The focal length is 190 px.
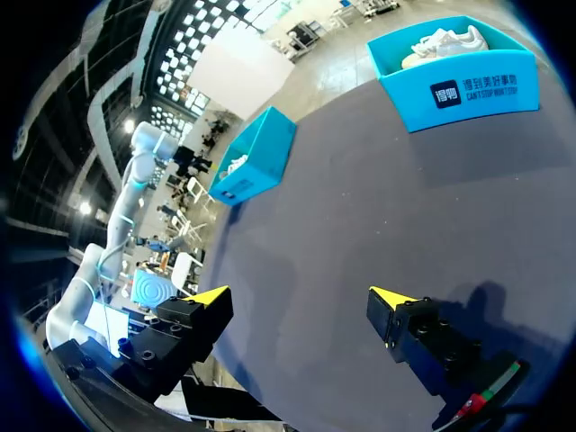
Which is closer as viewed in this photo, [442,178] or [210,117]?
[442,178]

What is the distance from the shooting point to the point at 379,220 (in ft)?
1.02

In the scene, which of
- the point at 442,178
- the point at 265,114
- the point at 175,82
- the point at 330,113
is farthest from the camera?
the point at 175,82

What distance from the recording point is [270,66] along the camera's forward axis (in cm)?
427.3

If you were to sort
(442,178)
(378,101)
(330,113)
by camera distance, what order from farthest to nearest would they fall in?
(330,113) > (378,101) > (442,178)

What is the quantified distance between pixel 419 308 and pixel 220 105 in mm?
7412

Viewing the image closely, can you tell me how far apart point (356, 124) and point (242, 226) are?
1.722 feet

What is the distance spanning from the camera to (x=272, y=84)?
464.2 cm

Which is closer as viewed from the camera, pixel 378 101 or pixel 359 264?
pixel 359 264

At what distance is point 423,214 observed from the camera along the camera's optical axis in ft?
0.84

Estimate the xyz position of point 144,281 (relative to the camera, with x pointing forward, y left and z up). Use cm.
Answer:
(222.6, 258.9, -99.7)

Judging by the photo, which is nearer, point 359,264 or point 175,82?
point 359,264

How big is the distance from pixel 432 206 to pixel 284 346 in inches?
15.36

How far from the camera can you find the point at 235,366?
0.42 meters

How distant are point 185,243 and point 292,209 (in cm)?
378.4

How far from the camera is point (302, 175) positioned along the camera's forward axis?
53.5cm

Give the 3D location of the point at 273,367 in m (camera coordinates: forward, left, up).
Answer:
(0.333, 0.063, -0.333)

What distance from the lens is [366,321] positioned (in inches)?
10.00

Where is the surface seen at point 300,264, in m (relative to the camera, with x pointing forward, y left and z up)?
(0.407, 0.001, -0.094)

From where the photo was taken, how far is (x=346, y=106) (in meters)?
0.52

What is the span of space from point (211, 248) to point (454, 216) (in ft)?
3.19

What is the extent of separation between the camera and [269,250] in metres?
0.51

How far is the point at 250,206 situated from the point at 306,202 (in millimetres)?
309
